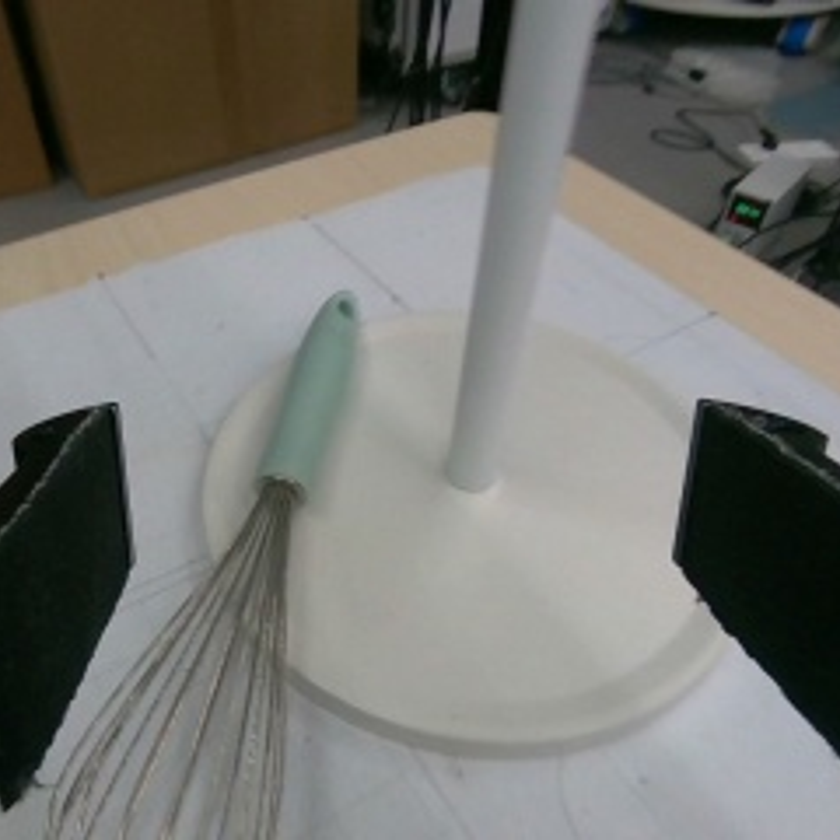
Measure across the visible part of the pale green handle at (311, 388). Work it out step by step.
Physical span: about 2.3 cm
Edges: (287, 381), (340, 398)
Span in the image = sqrt((340 - 287)^2 + (398 - 381)^2) = 56 px
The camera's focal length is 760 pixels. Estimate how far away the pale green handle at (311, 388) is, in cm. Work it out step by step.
Distance = focal length * physical span / span in the image = 760 * 2.3 / 56 = 31.2 cm
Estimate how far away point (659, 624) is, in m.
0.25
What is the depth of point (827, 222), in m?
1.54
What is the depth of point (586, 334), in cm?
37.8
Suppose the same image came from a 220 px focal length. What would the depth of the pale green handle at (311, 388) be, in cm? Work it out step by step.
Distance = focal length * physical span / span in the image = 220 * 2.3 / 56 = 9.0 cm
